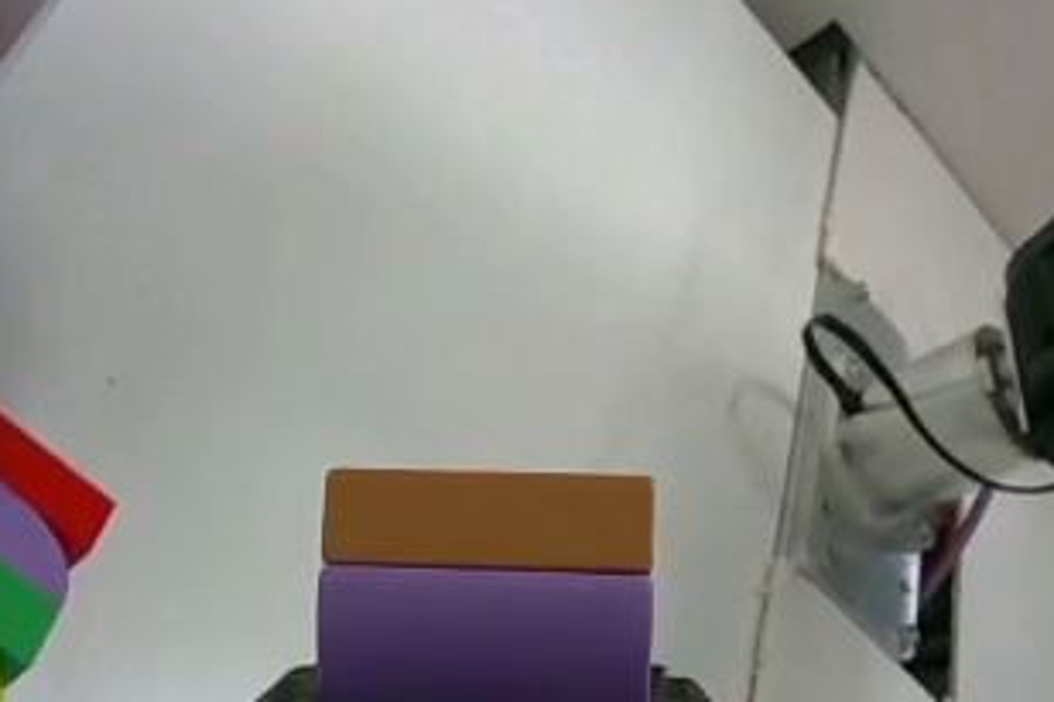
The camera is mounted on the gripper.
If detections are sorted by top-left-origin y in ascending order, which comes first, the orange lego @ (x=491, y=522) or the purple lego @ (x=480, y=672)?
the orange lego
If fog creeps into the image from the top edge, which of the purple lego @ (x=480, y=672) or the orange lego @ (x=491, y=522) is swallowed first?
the orange lego
